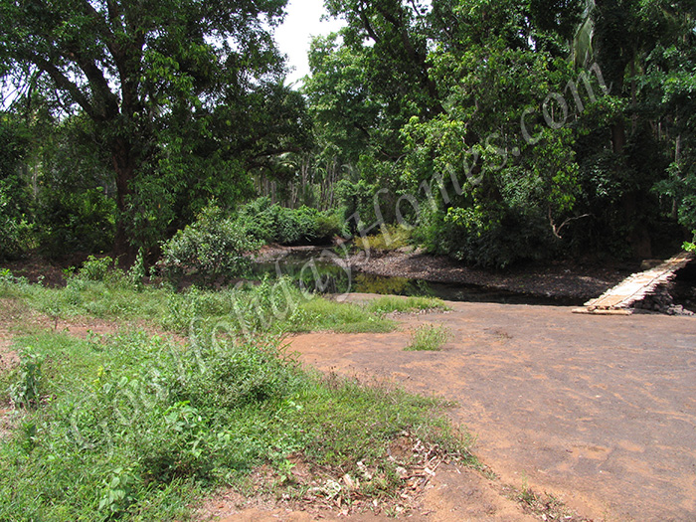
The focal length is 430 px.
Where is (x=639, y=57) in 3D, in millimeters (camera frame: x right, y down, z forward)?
(10446, -7297, 15516)

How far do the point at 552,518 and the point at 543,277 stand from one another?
13.9 meters

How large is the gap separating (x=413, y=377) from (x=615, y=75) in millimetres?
15494

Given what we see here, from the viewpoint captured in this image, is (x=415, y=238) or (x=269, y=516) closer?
(x=269, y=516)

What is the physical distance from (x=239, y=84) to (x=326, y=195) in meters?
31.6

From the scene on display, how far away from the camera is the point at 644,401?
4.00m

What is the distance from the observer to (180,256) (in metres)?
9.63

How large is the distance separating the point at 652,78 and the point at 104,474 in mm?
14506

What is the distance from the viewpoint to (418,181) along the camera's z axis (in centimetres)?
1491

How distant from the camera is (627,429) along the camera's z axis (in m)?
3.48

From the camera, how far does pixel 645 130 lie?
15.2m

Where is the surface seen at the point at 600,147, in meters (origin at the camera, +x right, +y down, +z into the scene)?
(9.10, -4.09, 15.65)

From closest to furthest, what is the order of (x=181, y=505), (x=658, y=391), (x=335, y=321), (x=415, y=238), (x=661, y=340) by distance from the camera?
(x=181, y=505) < (x=658, y=391) < (x=661, y=340) < (x=335, y=321) < (x=415, y=238)

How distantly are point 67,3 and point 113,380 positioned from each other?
1028 cm

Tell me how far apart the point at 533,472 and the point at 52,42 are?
12.4 m

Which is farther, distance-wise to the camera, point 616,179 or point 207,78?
point 616,179

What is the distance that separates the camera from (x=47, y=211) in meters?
13.1

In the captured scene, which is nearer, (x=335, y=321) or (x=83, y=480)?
(x=83, y=480)

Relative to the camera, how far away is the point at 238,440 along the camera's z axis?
2.95m

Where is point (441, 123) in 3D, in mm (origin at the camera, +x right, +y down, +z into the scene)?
(2632, -3843, 12141)

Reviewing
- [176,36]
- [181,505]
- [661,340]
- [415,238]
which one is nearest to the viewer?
[181,505]

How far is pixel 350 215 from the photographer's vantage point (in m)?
31.1

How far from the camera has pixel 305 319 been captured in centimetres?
748
